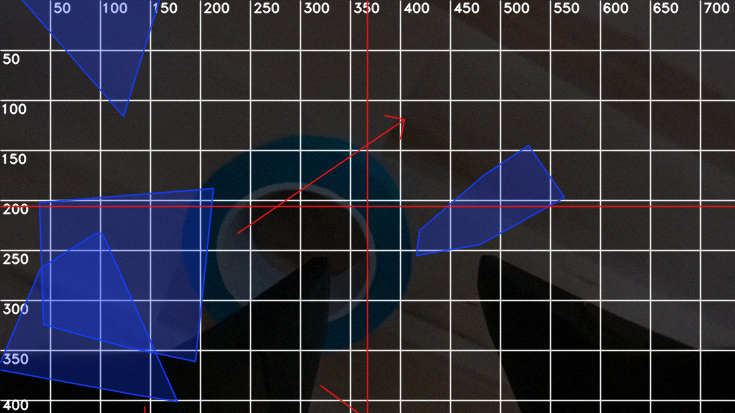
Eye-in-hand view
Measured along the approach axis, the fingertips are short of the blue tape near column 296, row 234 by two centimetres.
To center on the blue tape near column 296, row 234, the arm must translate left.
